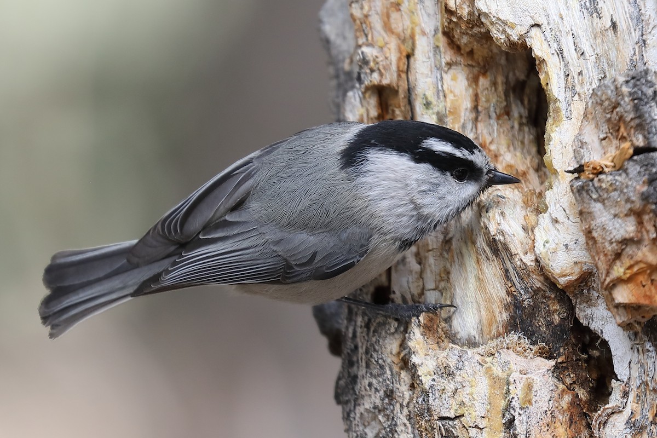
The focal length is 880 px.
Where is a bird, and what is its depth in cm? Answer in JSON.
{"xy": [288, 222], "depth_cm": 22.2}
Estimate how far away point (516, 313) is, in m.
0.201
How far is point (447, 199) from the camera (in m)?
0.216
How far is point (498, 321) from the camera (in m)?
0.204
